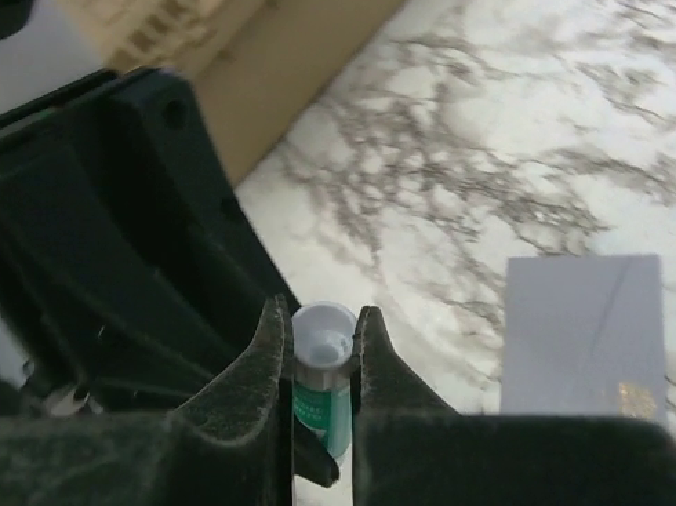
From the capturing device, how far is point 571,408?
0.381 metres

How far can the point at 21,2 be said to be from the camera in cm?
12.7

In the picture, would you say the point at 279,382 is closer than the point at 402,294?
Yes

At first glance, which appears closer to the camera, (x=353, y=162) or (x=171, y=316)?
(x=171, y=316)

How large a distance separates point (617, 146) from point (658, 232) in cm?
8.2

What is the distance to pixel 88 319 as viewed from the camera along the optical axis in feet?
0.509

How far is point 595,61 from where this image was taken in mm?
471

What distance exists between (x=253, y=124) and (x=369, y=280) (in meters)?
0.205

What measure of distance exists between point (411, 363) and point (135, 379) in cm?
31.1

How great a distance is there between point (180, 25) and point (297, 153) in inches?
7.51

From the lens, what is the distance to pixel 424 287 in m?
0.468

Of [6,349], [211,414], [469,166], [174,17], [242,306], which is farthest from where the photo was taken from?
[6,349]

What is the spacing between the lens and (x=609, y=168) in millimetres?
432

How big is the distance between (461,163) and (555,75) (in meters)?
0.118

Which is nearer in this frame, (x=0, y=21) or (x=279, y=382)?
(x=279, y=382)

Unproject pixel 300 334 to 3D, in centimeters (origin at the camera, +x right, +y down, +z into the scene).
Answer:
(-0.8, 1.8, 12.2)

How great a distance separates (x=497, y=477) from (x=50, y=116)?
0.484 feet

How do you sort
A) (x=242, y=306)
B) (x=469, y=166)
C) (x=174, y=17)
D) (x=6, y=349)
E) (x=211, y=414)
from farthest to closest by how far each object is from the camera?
(x=6, y=349) → (x=469, y=166) → (x=174, y=17) → (x=242, y=306) → (x=211, y=414)

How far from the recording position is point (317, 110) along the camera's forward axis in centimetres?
59.8

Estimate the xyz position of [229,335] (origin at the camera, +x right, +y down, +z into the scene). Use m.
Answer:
(-0.033, 0.025, 0.168)

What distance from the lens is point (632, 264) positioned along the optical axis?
39.8cm

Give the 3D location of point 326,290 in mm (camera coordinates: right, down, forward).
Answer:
(-11, 35, 512)

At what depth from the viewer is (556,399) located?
15.28 inches
